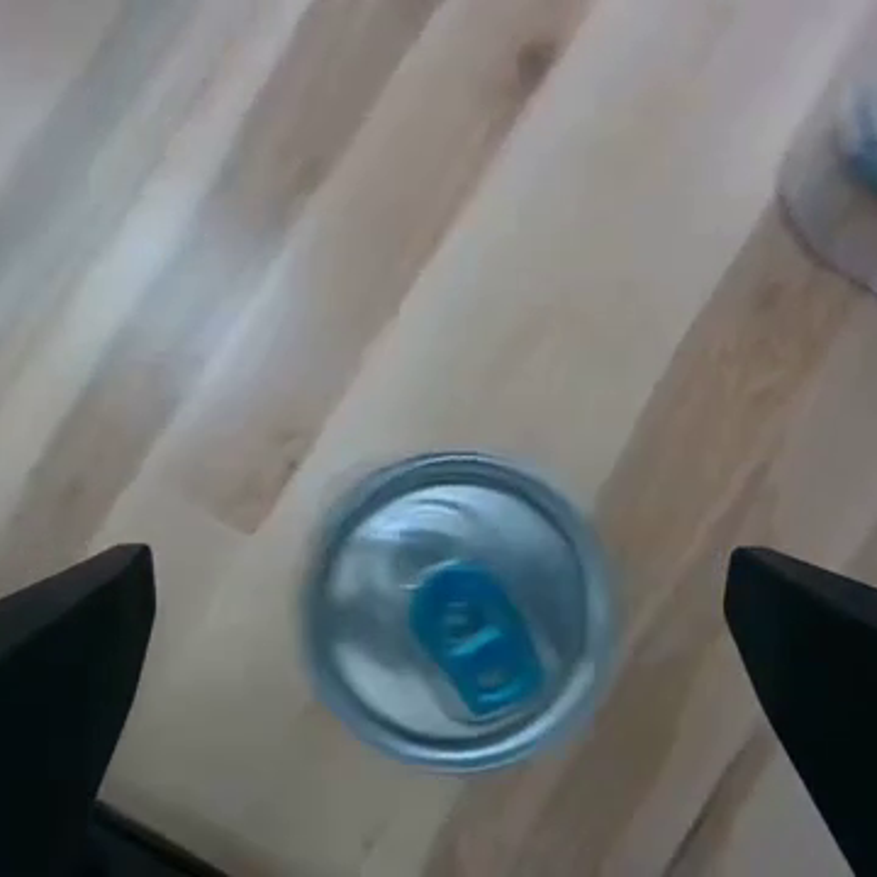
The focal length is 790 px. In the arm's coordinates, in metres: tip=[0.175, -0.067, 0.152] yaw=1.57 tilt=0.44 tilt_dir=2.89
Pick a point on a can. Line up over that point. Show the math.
Can: at (461, 624)
Where the gripper would land: (420, 573)
Offset right in the image ~ 0.006 m
Offset up in the image ~ -0.009 m
Image right, in the arm's axes = (cos(yaw), sin(yaw)) = (cos(1.57), sin(1.57)) = (0.001, 1.000)
Image up, in the arm's axes = (-sin(yaw), cos(yaw)) = (-1.000, 0.001)
Move = offset right * image right + offset up * image up = 0.006 * (0.001, 1.000) + (-0.009) * (-1.000, 0.001) = (0.009, 0.006) m
Target = tip + move = (0.175, -0.067) + (0.009, 0.006) = (0.184, -0.061) m
Length of the move = sqrt(0.009**2 + 0.006**2) = 0.011 m
Lined up already (within 0.02 m)? 0.011 < 0.02, so yes
